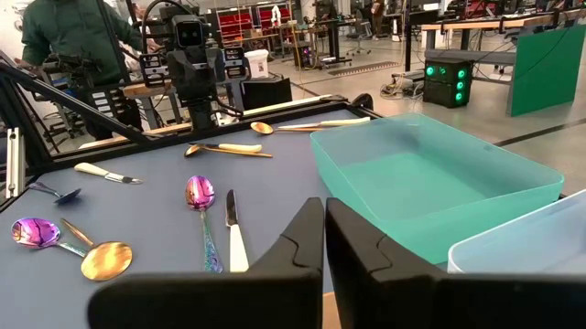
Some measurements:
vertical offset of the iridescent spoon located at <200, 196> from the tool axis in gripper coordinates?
5.5 inches down
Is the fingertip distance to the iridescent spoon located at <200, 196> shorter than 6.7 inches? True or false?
False
